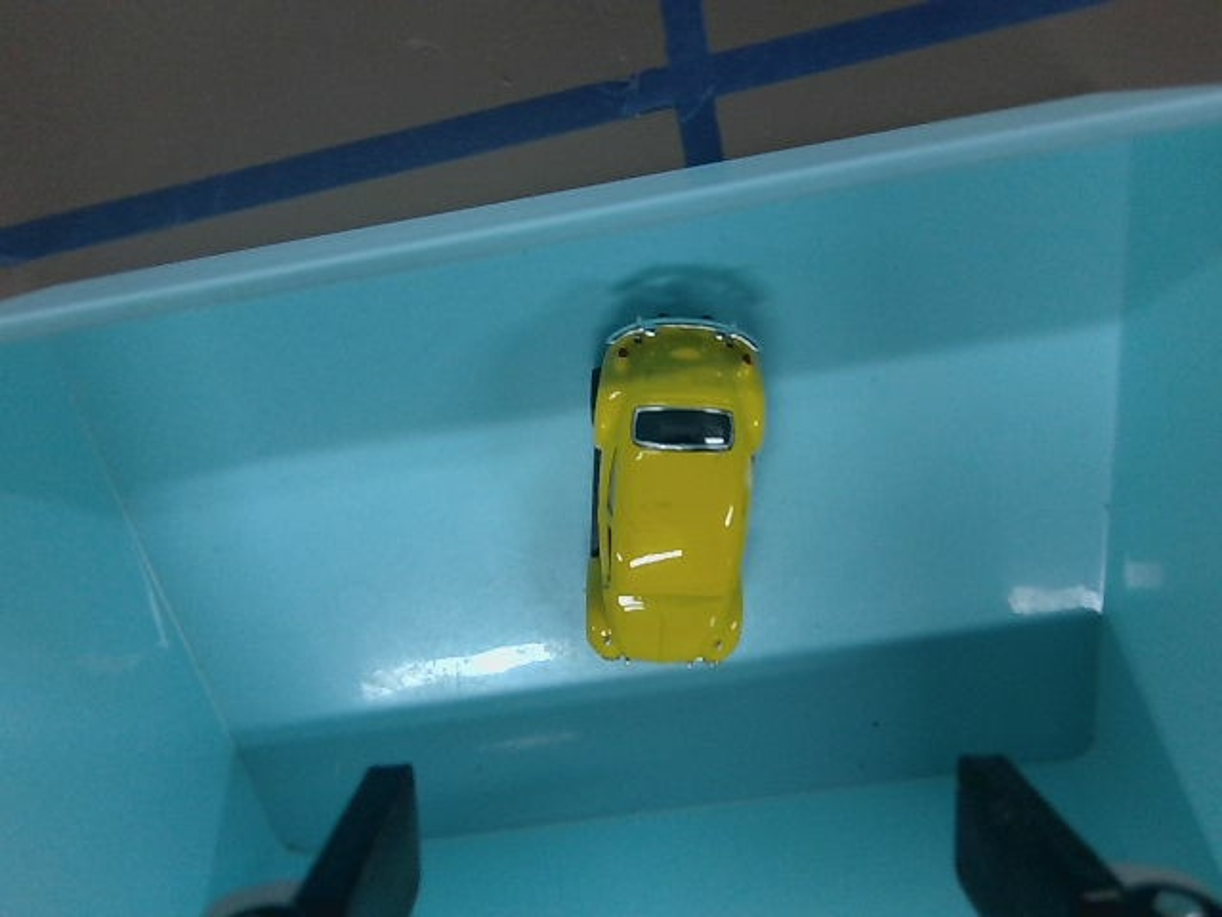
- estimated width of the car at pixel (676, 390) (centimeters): 4.2
